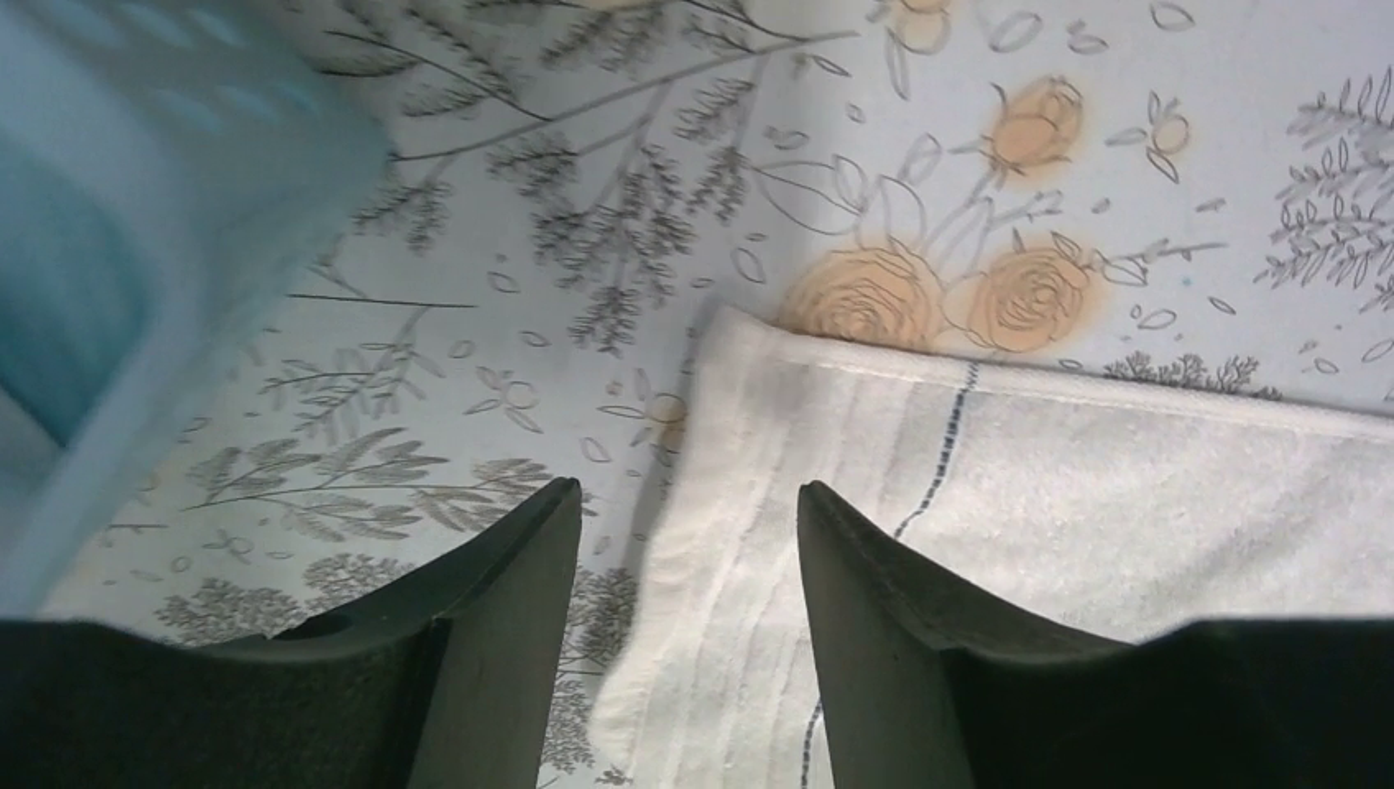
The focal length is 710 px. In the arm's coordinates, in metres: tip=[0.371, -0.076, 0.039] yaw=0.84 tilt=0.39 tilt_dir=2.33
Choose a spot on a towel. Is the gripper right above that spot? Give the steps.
Towel: at (1140, 505)
Where the gripper would land: (685, 413)
Gap right in the picture ~ 0.127 m
Gap up in the picture ~ -0.031 m
Picture right, in the arm's axes = (cos(yaw), sin(yaw)) = (cos(0.84), sin(0.84)) = (0.667, 0.745)
Picture up, in the arm's axes = (-sin(yaw), cos(yaw)) = (-0.745, 0.667)
Move = gap right * picture right + gap up * picture up = 0.127 * (0.667, 0.745) + (-0.031) * (-0.745, 0.667) = (0.108, 0.074) m
Goal = tip + move = (0.371, -0.076) + (0.108, 0.074) = (0.479, -0.002) m
Distance to move = sqrt(0.108**2 + 0.074**2) = 0.131 m
Lined up (within 0.02 m)? 0.131 >= 0.02, so no
